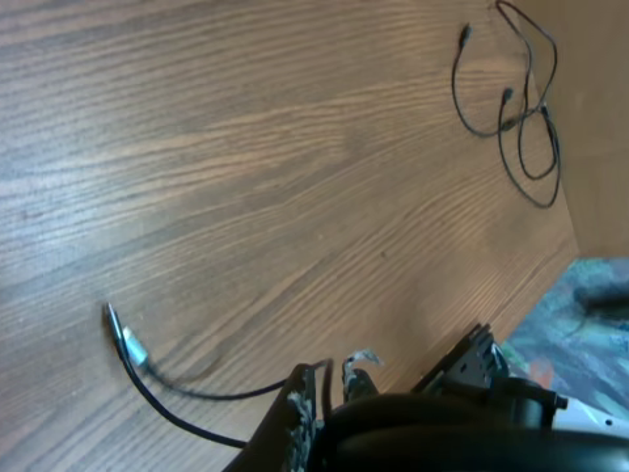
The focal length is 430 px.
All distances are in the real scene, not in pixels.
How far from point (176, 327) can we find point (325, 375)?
6.71 inches

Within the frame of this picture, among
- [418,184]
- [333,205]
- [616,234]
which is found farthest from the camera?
[616,234]

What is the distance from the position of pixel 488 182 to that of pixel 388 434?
2.216 ft

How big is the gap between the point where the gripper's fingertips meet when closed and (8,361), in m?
0.299

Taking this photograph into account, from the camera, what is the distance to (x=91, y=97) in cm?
34.4

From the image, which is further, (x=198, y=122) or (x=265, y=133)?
(x=265, y=133)

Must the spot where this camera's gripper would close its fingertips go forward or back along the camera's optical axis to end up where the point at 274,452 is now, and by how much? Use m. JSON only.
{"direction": "back", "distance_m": 0.036}

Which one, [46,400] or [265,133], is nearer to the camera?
[46,400]

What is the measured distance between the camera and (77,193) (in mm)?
332

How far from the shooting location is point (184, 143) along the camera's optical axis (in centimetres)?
38.5

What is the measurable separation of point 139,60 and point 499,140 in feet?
1.881

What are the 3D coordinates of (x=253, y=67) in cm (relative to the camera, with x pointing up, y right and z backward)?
(17.0, -6.1, -43.4)

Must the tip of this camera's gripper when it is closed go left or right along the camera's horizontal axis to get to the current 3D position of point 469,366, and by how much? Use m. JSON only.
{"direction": "right", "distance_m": 0.206}

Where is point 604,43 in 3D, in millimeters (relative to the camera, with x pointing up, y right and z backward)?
(334, 504, -706)

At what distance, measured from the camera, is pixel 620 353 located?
89.6 cm

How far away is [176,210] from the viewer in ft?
1.232

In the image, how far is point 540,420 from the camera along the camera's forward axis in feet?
1.271

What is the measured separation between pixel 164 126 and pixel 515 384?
41.7cm

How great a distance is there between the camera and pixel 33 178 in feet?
1.039

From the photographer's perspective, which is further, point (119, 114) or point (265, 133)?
point (265, 133)

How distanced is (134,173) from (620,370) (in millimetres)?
1059

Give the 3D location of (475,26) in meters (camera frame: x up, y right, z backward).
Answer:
(0.348, 0.267, -0.691)

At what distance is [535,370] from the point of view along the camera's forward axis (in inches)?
42.65

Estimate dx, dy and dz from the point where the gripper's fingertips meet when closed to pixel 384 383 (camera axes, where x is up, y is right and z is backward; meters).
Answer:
(-0.141, 0.079, -0.406)

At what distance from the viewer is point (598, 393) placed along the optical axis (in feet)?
3.180

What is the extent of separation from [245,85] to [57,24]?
159 mm

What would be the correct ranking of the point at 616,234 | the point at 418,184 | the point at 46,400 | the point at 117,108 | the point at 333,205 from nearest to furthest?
the point at 46,400, the point at 117,108, the point at 333,205, the point at 418,184, the point at 616,234
